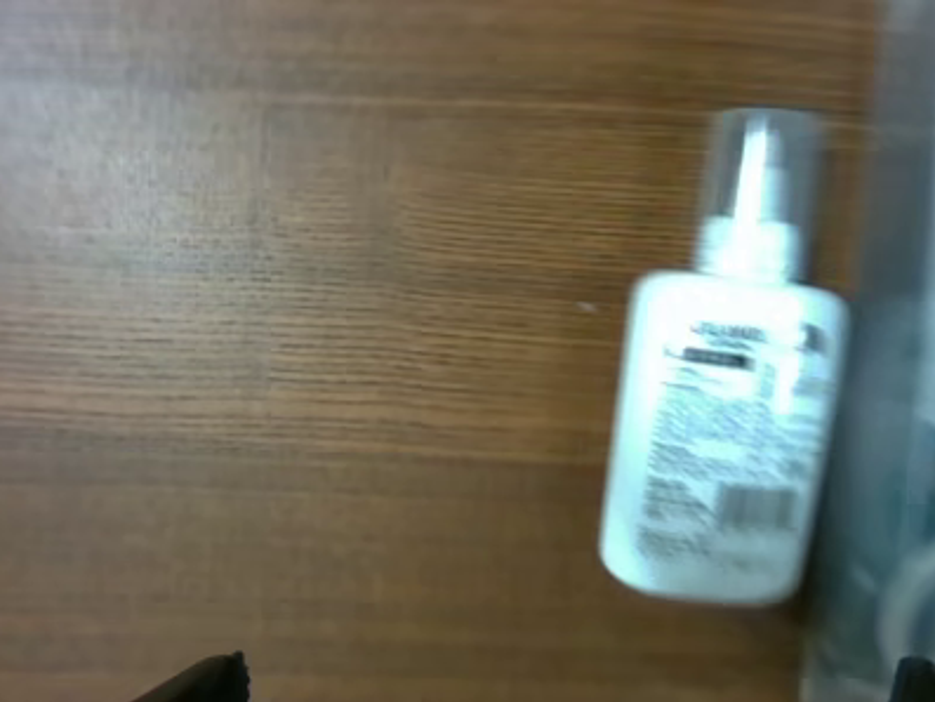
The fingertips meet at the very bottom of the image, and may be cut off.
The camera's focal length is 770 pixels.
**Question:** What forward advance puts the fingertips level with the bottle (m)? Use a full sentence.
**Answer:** The fingertips would draw even with the bottle after a forward move of 0.133 m.

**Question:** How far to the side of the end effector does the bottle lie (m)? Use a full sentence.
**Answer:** The left-right offset of the bottle with respect to the end effector is 0.046 m to the right.

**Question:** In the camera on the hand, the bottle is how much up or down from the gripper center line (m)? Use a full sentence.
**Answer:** The up/down move of the end effector in its own frame that lines it up with the bottle is 0.002 m up.

